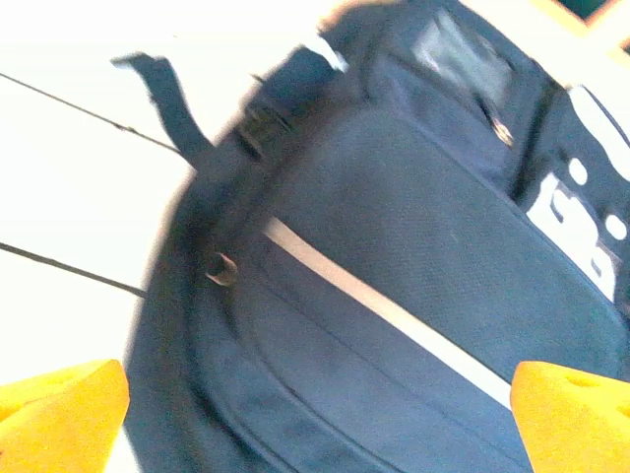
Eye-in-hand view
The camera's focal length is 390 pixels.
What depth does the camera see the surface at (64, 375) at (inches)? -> 3.2 in
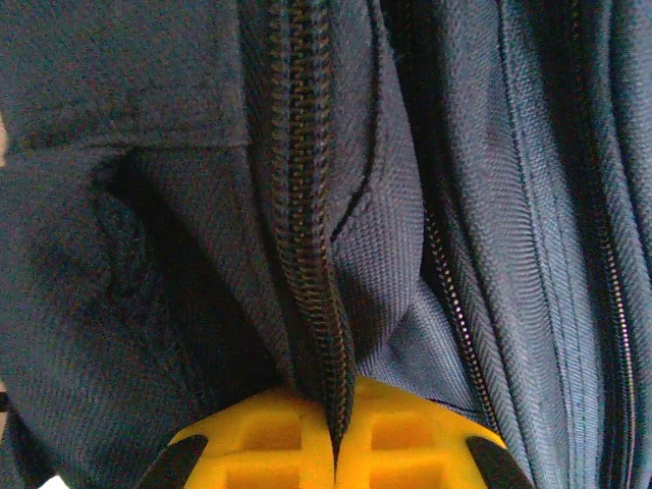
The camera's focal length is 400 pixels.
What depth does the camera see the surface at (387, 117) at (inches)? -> 2.7 in
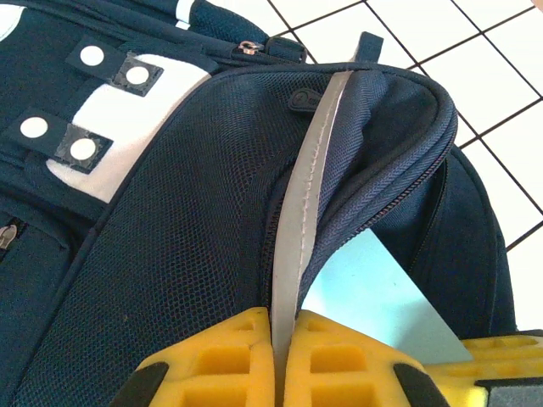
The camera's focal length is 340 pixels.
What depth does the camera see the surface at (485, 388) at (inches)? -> 3.8 in
